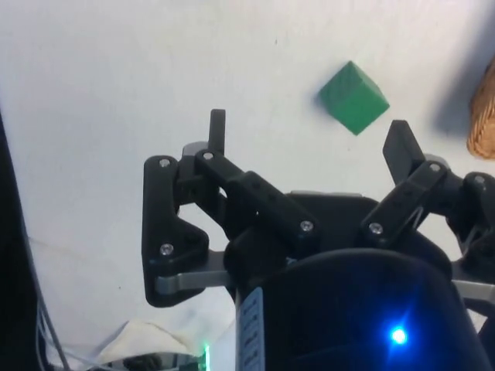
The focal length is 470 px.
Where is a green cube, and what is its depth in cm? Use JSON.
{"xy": [354, 98], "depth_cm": 50.4}
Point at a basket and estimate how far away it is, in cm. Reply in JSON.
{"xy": [483, 117], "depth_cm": 52.0}
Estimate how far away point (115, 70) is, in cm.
51.1
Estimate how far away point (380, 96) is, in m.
0.512
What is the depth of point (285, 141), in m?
0.591
